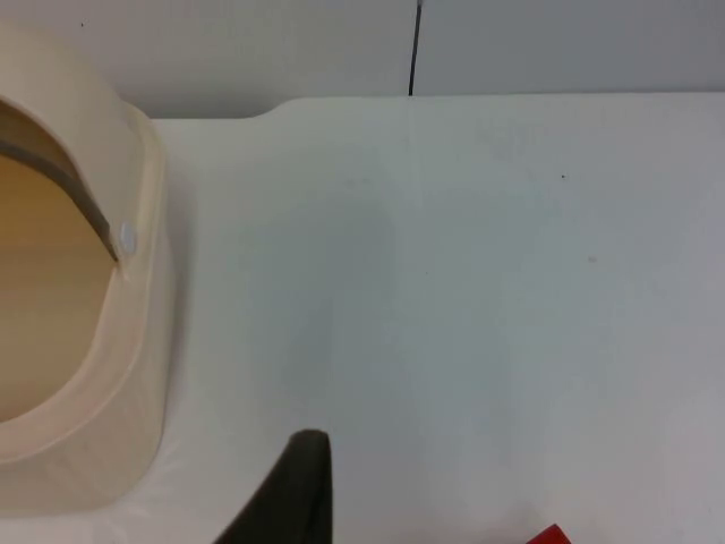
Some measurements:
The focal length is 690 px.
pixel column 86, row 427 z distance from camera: 339 millimeters
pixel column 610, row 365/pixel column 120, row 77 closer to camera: pixel column 610, row 365
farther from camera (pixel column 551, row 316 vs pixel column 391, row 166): pixel column 391, row 166
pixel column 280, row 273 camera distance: 554 millimeters
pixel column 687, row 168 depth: 633 millimeters
